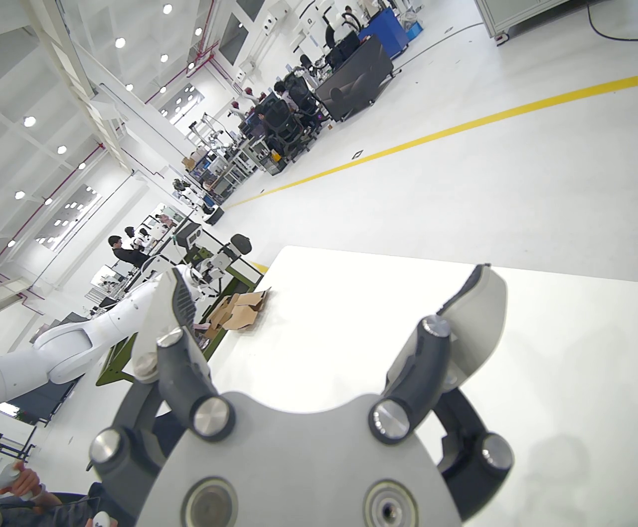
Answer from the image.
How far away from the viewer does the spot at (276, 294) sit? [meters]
0.72 m
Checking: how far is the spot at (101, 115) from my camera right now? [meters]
4.22 m
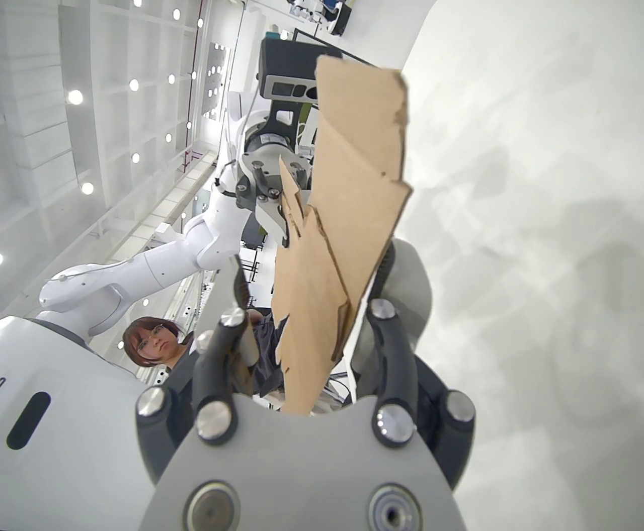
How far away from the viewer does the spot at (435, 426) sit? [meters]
0.06 m
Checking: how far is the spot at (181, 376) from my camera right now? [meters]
0.07 m
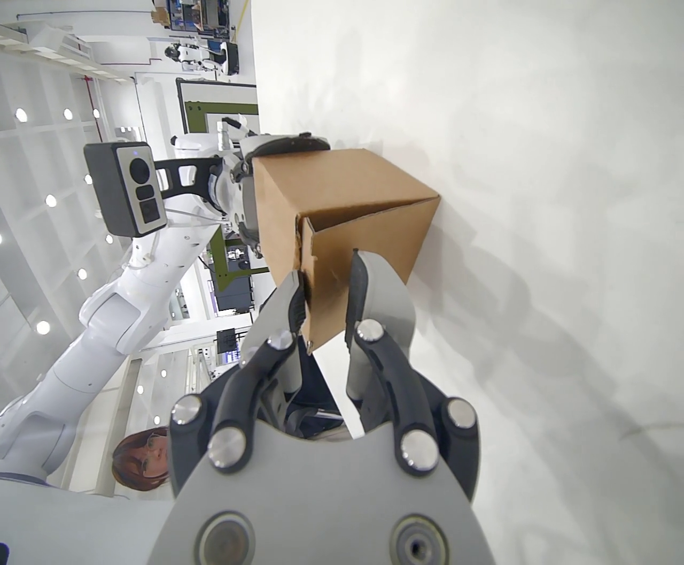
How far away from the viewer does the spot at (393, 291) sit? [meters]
0.10 m
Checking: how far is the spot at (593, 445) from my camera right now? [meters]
0.08 m
